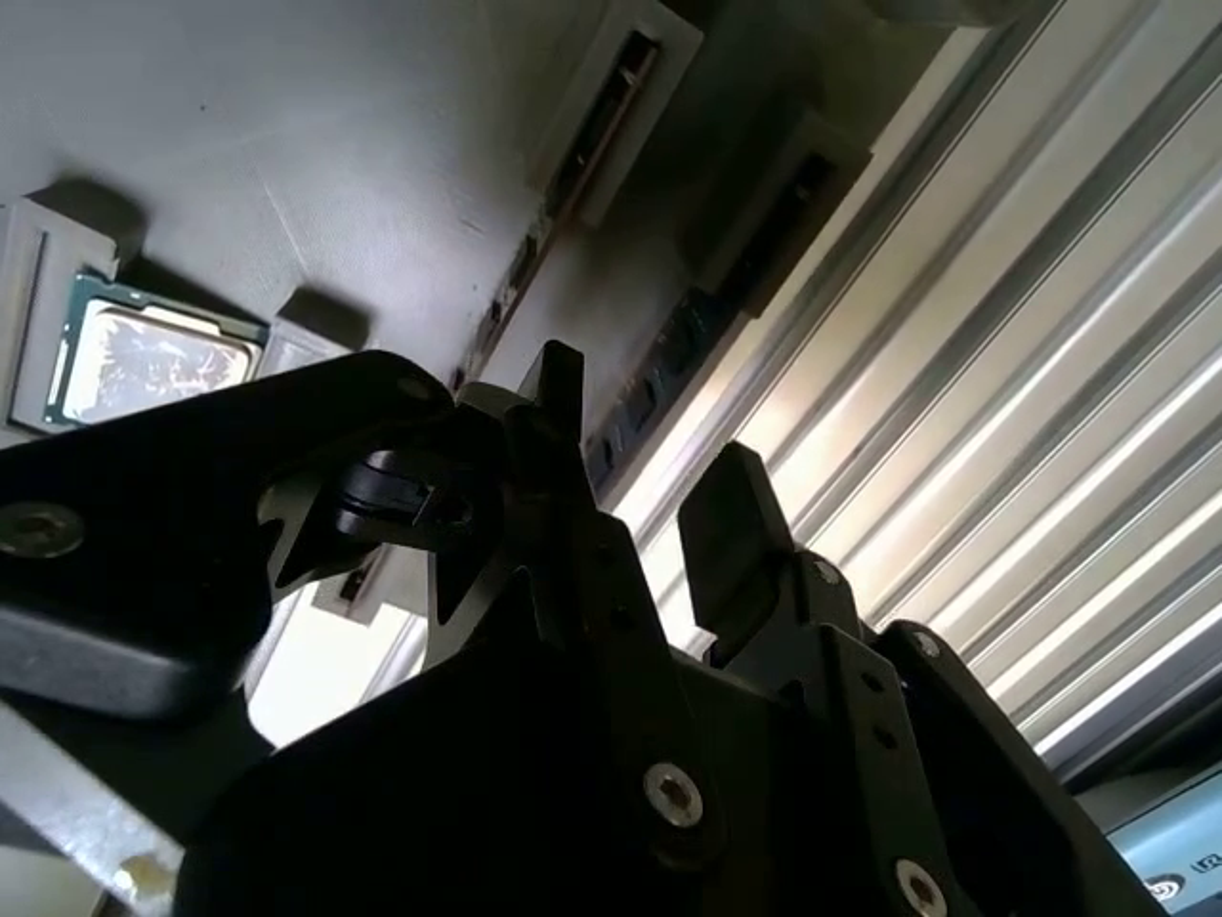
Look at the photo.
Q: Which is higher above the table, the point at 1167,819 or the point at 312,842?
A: The point at 312,842 is higher.
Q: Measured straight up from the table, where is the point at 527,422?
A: Its height is 0.057 meters.
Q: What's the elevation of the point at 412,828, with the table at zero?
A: Its height is 0.123 meters.
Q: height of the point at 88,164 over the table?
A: Its height is 0.000 meters.
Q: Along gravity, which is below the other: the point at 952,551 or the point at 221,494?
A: It's the point at 952,551.
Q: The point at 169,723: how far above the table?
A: It's 0.113 meters up.
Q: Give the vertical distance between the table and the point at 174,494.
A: Its height is 0.093 meters.
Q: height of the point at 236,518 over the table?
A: Its height is 0.094 meters.
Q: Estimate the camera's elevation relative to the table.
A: The camera is at 0.159 meters.
